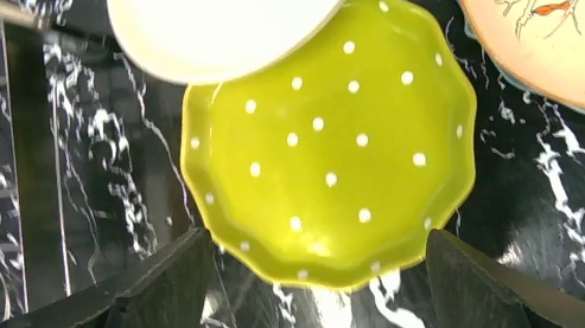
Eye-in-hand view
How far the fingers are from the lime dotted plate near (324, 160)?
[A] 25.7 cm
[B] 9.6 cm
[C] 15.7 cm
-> [C]
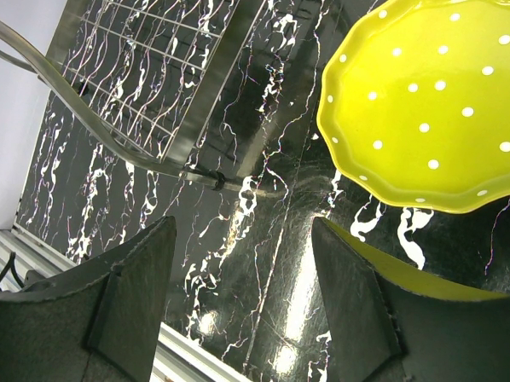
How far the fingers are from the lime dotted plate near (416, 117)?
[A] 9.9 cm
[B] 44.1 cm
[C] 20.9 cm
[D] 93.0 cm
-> [C]
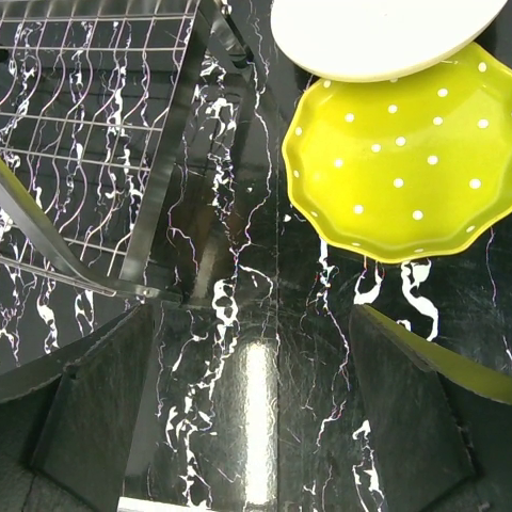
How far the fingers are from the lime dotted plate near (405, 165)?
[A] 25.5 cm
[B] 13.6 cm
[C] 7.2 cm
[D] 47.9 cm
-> [A]
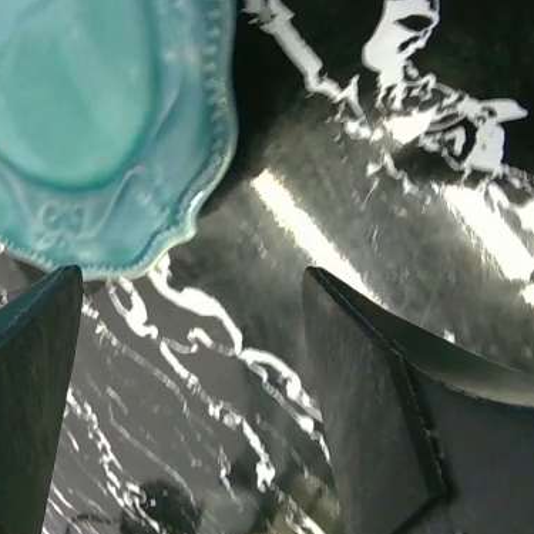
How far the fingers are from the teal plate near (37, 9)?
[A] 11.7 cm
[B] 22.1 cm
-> [A]
